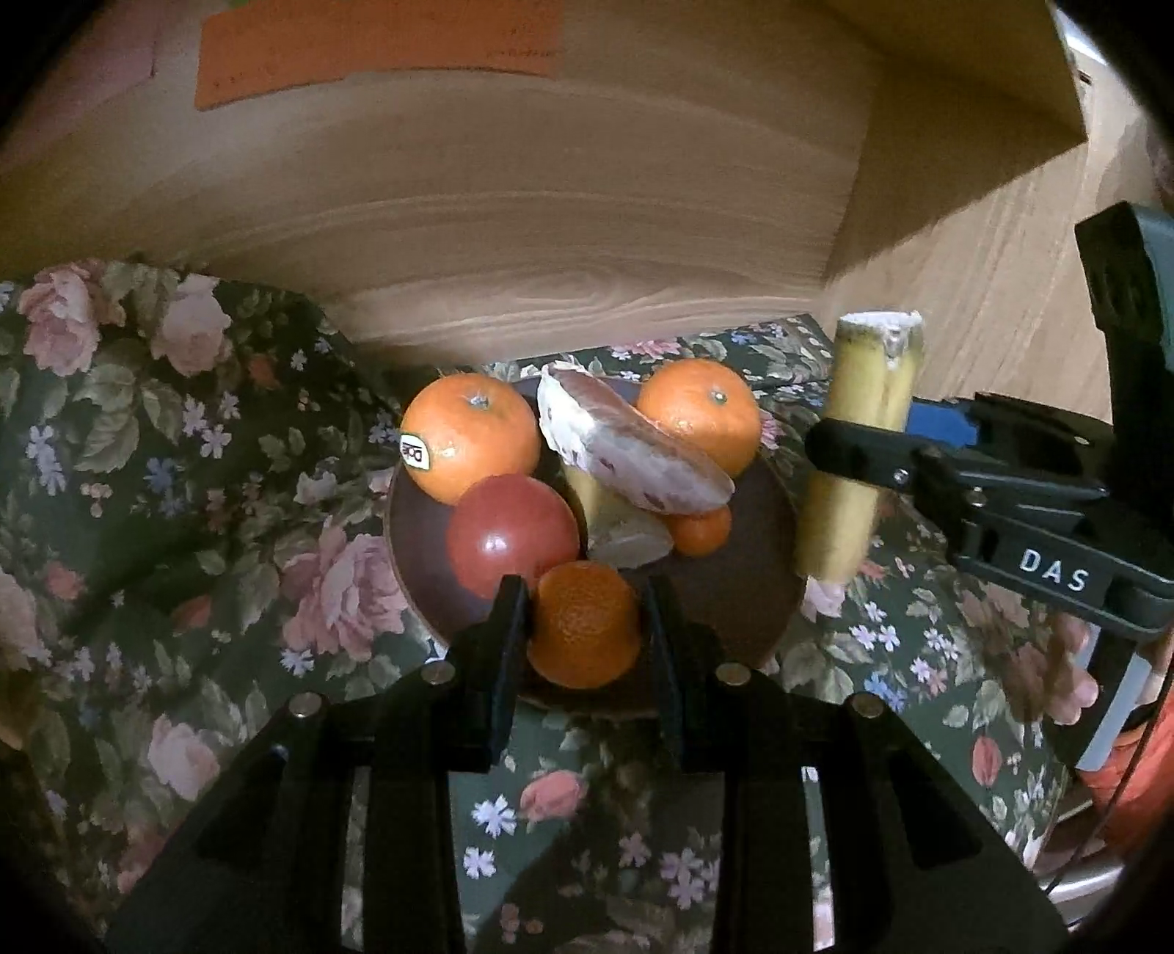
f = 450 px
How long is the pale cut fruit wedge near (593,428) from one end to the other?
A) 0.9 inches
B) 3.5 inches
C) 1.8 inches
B
For a two-finger grasp, how wide is the pale cut fruit wedge near (593,428)?
A) 1.8 inches
B) 1.2 inches
B
How far does the camera sit from the floral cloth?
A) 3.6 inches
B) 6.0 inches
B
Is the red apple farther from the camera than the pale cut fruit wedge near (593,428), or is it the other way around?
A) the pale cut fruit wedge
B) the red apple
A
